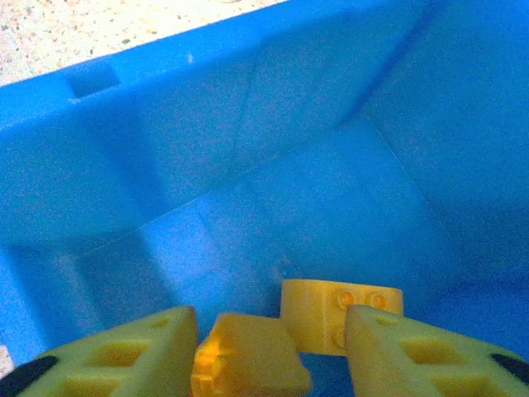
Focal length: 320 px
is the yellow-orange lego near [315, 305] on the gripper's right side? yes
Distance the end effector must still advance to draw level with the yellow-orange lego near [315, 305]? 1.6 in
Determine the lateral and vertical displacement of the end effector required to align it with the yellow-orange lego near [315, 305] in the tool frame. right 0.8 in and down 1.3 in
